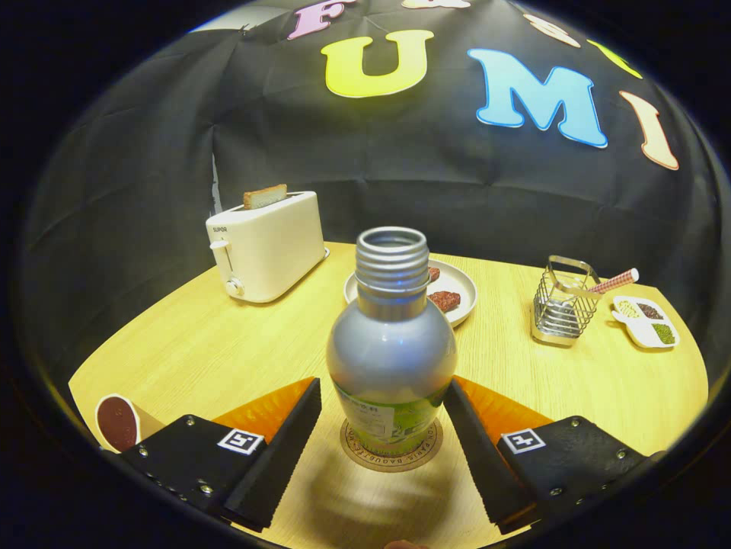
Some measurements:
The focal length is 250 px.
Which of these two is further from the camera: the surface at (359, 123), the wooden table at pixel (212, 350)?
The surface at (359, 123) is deeper.
Let me check the distance from the white toaster at pixel (266, 248) to the white plate at pixel (467, 291). In centimetres, please. Roughly is fine.
My estimate is 33 cm.
Depth check: which is nearer the camera, the white toaster at pixel (266, 248) or the uncapped silver bottle at pixel (391, 350)?
The uncapped silver bottle is in front.
What depth does the camera see the round brown coaster at pixel (391, 463) at in centimetres? Roughly is fine.
Roughly 15 cm from the viewpoint.
Give the 3D distance separating the wooden table at pixel (212, 350) and the uncapped silver bottle at pixel (391, 350). In centimetres, please. Roughly is fine.
I'd say 34 cm.
The surface at (193, 385) is how far from the camera in centimetres? Roughly is fine.
Roughly 24 cm from the viewpoint.
which is deeper the surface at (479, 125) or the surface at (467, 402)
Probably the surface at (479, 125).
Guess how far the white plate at pixel (467, 291) is from the lens. In centimetres, please. Roughly is fine.
Depth: 36 cm.
